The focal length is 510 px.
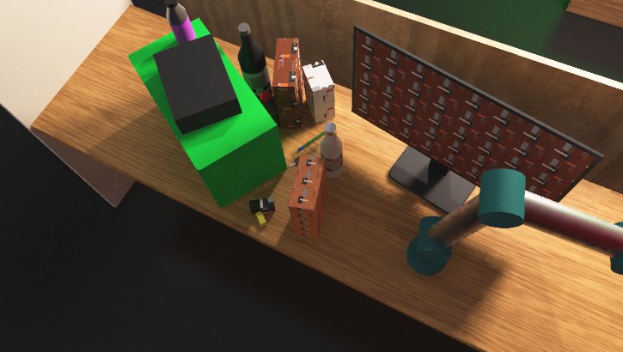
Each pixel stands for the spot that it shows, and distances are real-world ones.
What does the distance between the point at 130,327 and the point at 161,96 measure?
110.2 cm

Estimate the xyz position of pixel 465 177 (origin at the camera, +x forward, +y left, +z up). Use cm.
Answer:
(134.5, -40.4, -0.3)

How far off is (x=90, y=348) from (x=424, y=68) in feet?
5.49

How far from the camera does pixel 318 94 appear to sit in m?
1.41

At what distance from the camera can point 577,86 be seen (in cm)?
139.3

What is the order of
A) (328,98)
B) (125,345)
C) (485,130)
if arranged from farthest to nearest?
(125,345)
(328,98)
(485,130)

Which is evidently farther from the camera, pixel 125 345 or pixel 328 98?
pixel 125 345

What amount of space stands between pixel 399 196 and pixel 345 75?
2.070 feet

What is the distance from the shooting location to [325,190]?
1372mm

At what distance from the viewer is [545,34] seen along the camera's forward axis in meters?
2.47

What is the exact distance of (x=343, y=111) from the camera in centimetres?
155.3

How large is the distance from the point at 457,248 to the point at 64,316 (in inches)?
62.47

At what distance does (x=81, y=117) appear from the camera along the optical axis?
1602mm

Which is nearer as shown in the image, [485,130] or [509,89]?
[485,130]

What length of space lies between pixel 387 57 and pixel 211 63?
434mm

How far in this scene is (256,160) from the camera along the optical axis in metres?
1.34

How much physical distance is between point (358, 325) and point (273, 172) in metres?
0.82

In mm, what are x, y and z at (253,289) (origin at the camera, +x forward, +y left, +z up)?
(2027, 231, -456)

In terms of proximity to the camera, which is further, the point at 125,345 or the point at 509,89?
the point at 125,345

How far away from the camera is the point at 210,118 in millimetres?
1250

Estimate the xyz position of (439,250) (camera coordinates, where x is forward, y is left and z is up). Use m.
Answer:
(1.161, -0.291, -0.169)

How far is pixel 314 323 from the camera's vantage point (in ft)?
6.42

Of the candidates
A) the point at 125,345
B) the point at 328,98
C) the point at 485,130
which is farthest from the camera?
the point at 125,345
